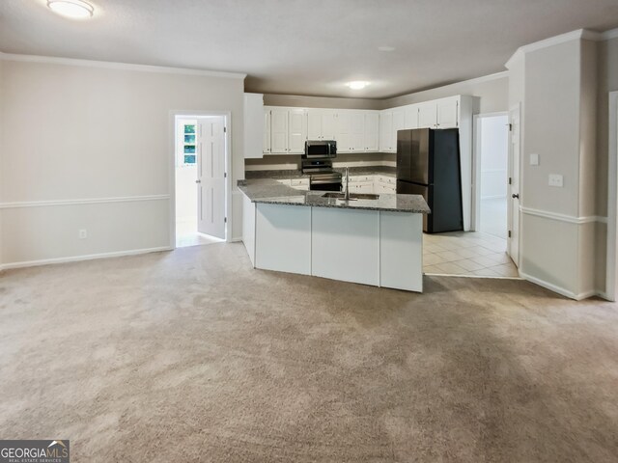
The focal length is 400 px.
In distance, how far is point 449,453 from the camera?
1.85 m

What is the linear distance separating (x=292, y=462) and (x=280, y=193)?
3.53m

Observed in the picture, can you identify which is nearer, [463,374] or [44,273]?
[463,374]

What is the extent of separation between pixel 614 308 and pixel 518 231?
142 centimetres

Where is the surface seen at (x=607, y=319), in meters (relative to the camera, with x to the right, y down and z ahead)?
(2.55, 0.75, 3.39)

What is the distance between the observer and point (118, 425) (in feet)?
6.73

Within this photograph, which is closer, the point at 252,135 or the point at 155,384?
the point at 155,384

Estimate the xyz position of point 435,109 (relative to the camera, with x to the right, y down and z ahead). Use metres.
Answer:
(2.15, -2.08, 6.79)

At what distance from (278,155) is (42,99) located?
3.97 metres

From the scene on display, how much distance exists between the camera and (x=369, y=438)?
1.95 metres

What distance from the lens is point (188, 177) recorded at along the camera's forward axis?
8.32 metres

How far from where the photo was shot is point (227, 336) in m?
3.09

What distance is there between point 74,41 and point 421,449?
15.9ft

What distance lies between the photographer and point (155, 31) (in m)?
3.84

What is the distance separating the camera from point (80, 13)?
10.8ft

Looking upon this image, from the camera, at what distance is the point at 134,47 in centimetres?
441

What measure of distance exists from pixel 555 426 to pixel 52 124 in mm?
5792

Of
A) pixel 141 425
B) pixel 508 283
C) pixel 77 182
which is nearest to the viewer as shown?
pixel 141 425

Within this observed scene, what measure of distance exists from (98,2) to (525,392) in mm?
4100

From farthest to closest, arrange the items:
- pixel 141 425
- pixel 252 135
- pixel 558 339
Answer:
pixel 252 135
pixel 558 339
pixel 141 425

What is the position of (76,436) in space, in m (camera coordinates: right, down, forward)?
(-1.15, 1.02, 1.97)

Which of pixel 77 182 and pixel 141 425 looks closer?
pixel 141 425

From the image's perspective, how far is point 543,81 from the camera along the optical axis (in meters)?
4.07
